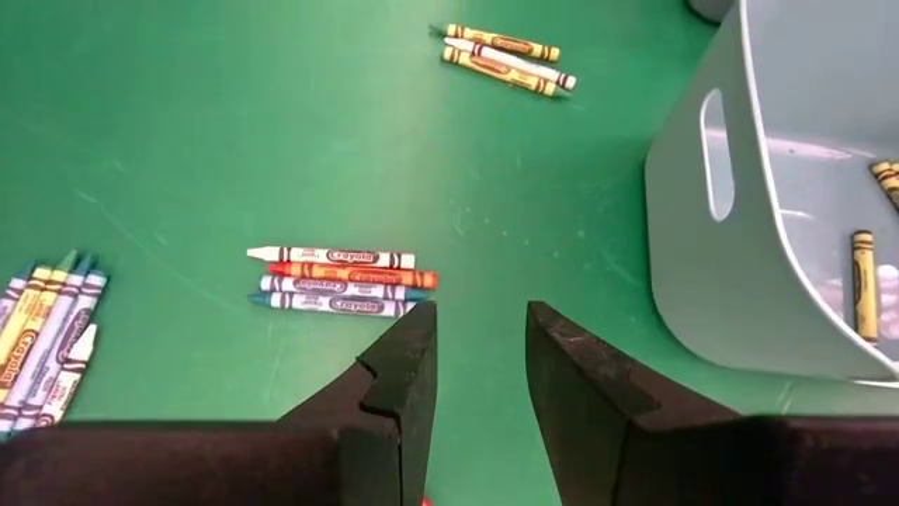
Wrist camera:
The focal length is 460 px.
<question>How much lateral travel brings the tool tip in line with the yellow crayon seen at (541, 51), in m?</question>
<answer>0.053 meters to the right</answer>
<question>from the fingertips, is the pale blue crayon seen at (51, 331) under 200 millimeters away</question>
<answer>nope</answer>
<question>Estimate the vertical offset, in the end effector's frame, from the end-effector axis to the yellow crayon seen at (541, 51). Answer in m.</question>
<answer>0.073 meters up</answer>
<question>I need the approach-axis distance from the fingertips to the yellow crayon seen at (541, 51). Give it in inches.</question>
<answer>9.6 inches</answer>
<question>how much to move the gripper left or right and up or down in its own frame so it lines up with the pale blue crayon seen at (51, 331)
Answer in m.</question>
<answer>0.211 meters to the left, 0.063 meters down</answer>
